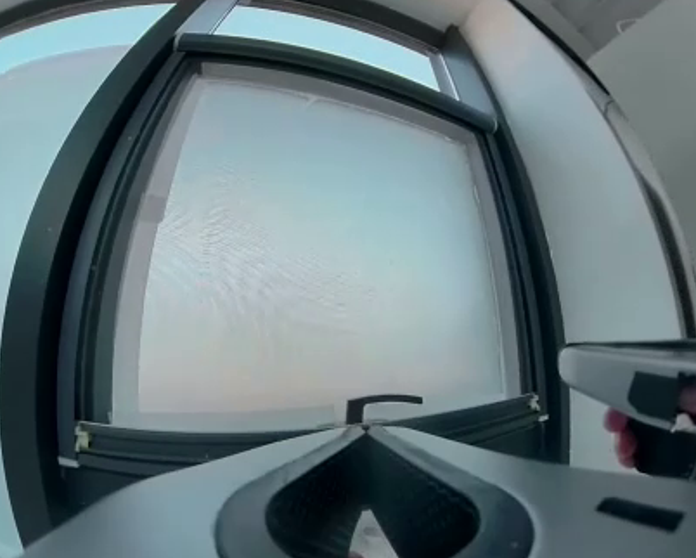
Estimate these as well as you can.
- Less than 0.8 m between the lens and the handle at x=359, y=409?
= Yes.
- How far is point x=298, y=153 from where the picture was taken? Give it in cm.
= 52.6
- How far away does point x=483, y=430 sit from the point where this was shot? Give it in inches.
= 15.2
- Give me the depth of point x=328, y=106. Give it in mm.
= 598
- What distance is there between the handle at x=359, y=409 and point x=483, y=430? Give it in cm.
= 23.7
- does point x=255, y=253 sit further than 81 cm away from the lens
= No.
